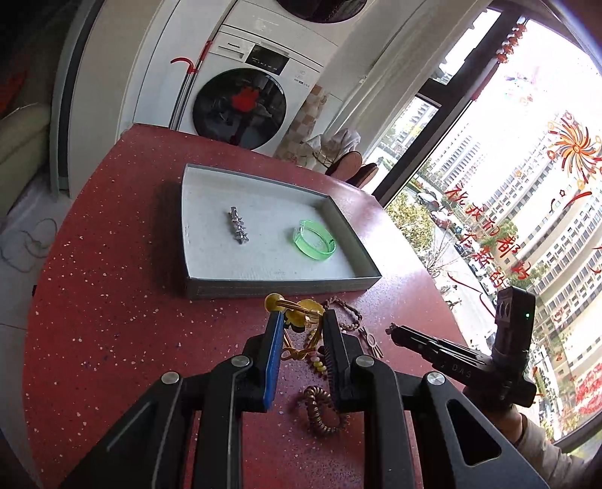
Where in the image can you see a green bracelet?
(314, 245)

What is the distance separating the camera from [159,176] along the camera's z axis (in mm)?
304

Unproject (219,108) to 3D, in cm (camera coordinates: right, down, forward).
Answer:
(-42.5, -75.0, 94.4)

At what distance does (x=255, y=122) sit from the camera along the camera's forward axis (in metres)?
1.07

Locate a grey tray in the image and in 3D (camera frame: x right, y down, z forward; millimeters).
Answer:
[286,288], at (-20, 35, 263)

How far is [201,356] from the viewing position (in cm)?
18.1

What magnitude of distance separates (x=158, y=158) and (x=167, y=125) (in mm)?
890

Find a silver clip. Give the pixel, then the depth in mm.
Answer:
(238,226), 302 mm

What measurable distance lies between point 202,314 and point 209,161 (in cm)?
32.2

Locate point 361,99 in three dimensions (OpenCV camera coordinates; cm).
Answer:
(32.8, -89.6, 107.2)

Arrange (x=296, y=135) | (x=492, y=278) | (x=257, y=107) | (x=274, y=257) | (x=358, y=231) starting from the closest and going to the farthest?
(x=274, y=257)
(x=358, y=231)
(x=492, y=278)
(x=257, y=107)
(x=296, y=135)

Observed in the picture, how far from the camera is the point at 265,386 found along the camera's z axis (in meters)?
0.07

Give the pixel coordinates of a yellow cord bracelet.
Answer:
(297, 316)

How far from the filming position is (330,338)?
92 mm

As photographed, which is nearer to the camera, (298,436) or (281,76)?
(298,436)

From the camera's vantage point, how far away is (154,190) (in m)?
0.28

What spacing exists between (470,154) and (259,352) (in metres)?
1.26

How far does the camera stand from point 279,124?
3.735 feet

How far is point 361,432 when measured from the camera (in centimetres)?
19.7

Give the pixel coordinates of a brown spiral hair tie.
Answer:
[316, 414]

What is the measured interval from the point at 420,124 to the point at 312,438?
147.0cm

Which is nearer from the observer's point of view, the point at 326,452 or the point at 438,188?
the point at 326,452
